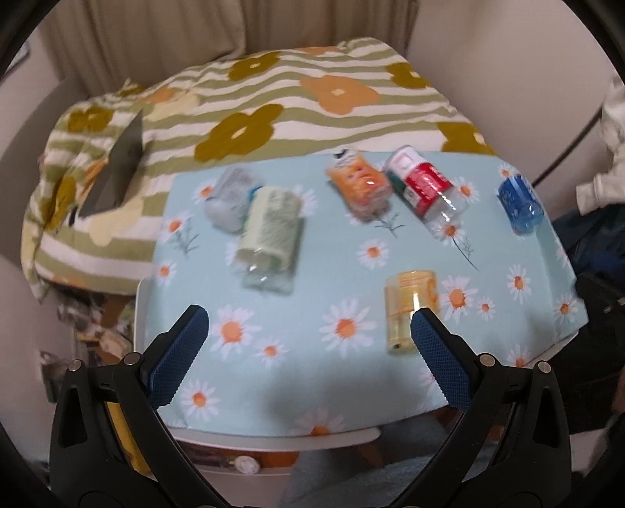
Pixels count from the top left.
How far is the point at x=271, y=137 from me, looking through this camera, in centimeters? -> 62.8
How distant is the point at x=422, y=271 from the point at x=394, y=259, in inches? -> 2.8
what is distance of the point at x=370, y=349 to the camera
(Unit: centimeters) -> 24.7
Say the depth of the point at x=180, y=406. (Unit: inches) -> 8.3
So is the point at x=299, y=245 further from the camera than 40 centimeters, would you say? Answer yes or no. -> No.
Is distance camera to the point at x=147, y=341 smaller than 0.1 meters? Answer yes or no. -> No.
